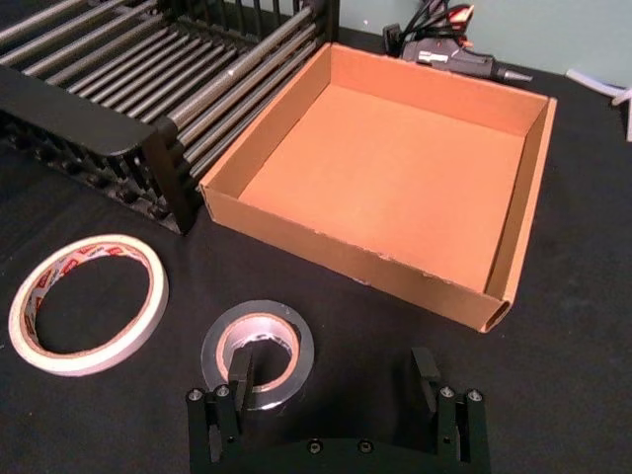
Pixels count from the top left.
[INFO] estimated 3D distance, the spot at [394, 321] to the silver tape at [259, 352]: 8.3 centimeters
[INFO] point-to-point distance the spot at [331, 345]–the spot at [606, 232]: 21.5 centimeters
[INFO] 3D dist the spot at [331, 183] to the spot at [29, 252]: 22.4 centimeters
[INFO] camera depth of the spot at [394, 321]: 23.8 centimeters
[INFO] farther one between the spot at [107, 305] and the spot at [331, 183]: The spot at [331, 183]
[INFO] estimated 3D distance, the spot at [602, 280] to the spot at [107, 305]: 32.2 centimeters
[INFO] the spot at [29, 252] depth estimate: 27.3 centimeters
[INFO] the silver tape at [259, 352] camera depth: 22.8 centimeters
